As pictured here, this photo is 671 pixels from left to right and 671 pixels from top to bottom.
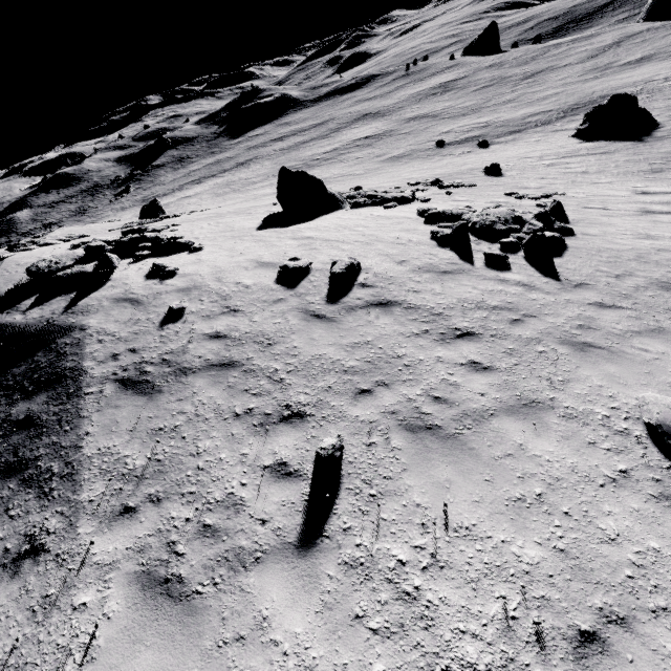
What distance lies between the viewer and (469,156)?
3225 cm

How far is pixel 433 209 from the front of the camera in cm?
1543

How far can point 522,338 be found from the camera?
7.34m

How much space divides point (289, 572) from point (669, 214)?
1814 cm

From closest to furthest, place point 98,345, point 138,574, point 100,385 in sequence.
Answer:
point 138,574 < point 100,385 < point 98,345

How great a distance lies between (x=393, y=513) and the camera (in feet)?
15.1

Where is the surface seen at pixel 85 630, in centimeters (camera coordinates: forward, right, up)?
(385, -287, -339)

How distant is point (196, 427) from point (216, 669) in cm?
342

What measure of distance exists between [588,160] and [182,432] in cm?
2898

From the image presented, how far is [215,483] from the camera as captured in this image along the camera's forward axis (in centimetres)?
520

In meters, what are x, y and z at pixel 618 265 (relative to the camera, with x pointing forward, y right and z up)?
(9.88, 8.32, 2.05)

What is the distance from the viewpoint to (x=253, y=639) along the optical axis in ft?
11.9

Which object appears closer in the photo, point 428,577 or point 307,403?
point 428,577

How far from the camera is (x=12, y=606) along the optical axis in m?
4.27

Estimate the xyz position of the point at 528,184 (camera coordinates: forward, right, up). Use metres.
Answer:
(19.62, 11.32, 8.86)

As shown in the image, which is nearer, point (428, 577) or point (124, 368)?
point (428, 577)

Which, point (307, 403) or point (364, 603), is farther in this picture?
point (307, 403)

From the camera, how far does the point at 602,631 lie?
3438mm

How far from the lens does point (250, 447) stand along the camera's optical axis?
5664 millimetres

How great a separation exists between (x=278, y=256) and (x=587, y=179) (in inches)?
731

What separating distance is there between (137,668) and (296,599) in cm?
172

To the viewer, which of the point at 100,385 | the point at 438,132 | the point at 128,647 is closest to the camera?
the point at 128,647

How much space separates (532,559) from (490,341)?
429 cm
